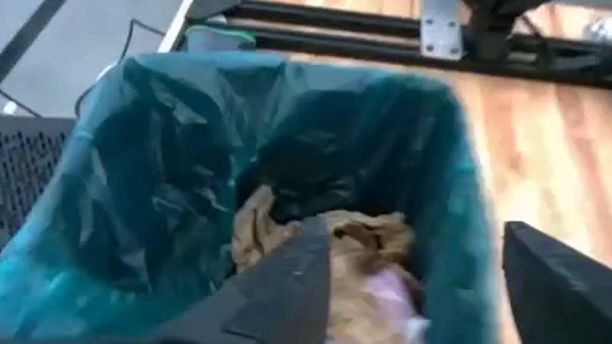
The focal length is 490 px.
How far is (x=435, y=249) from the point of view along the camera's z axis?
0.863ft

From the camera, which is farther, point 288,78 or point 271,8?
point 271,8

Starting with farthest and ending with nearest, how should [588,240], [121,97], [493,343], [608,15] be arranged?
[608,15] > [588,240] > [121,97] > [493,343]

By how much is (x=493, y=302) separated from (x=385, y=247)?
118mm

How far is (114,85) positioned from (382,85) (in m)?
0.141

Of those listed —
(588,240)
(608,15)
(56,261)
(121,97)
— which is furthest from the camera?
(608,15)

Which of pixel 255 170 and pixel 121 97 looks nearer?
pixel 121 97

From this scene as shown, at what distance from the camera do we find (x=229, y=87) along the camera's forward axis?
27.7 centimetres

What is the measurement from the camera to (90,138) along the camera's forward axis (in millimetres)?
249

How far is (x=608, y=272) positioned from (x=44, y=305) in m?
0.205

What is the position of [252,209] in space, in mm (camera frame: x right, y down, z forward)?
(-34, 25, 338)

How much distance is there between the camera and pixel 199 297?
1.003 feet

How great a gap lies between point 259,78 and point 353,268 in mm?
123

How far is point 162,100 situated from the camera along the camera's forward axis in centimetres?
28.0

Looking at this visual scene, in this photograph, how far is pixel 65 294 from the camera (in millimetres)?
214

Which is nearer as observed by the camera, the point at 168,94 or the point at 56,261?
the point at 56,261

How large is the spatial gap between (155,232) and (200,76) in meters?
0.090

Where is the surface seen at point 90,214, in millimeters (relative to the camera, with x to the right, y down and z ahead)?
(-97, 19, 242)

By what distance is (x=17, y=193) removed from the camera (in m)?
0.757

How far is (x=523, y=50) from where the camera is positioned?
59.9cm

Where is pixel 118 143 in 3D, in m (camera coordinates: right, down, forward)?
(-0.093, -0.015, 0.264)

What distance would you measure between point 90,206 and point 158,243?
5.5 cm

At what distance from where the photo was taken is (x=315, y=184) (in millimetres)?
338
